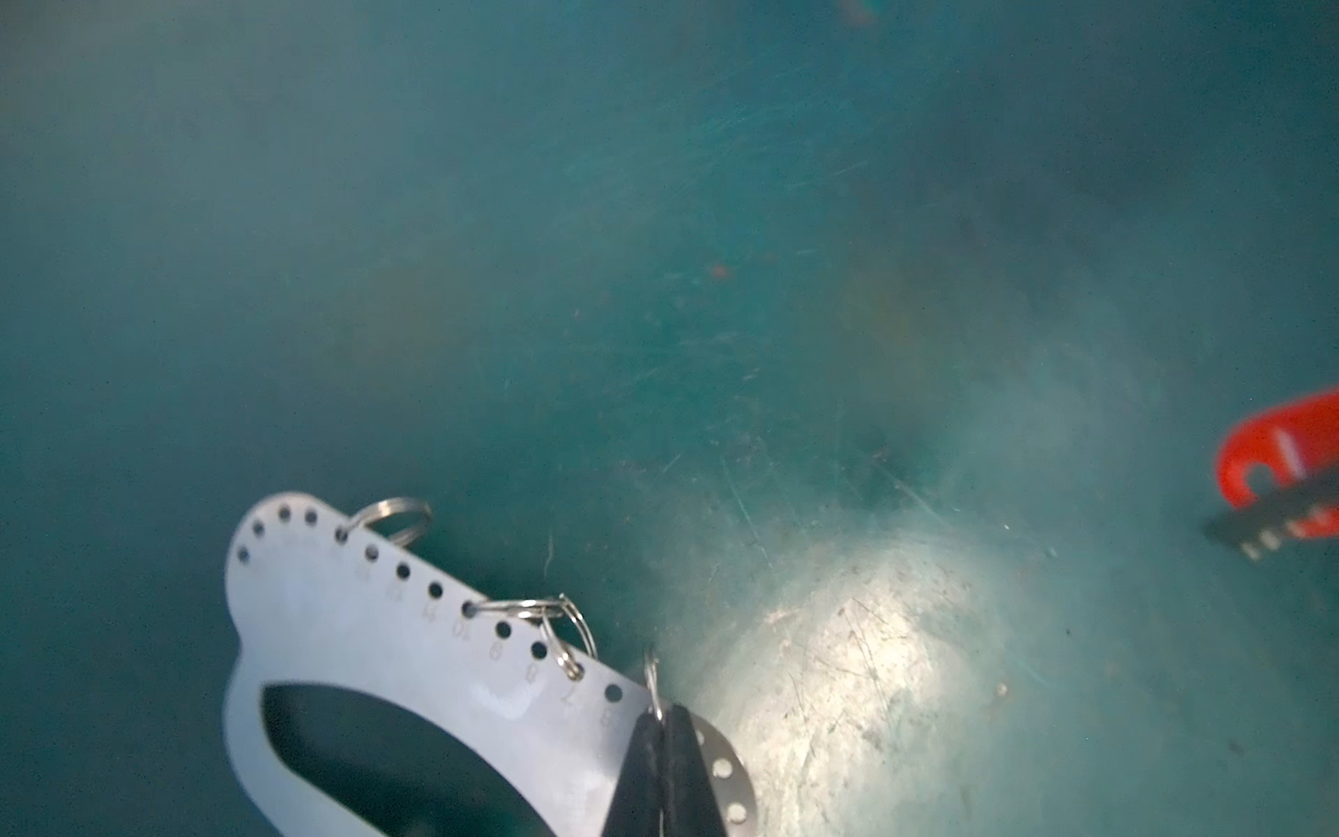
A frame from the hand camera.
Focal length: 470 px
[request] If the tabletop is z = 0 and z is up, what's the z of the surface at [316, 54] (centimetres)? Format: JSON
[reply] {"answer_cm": 0.0}
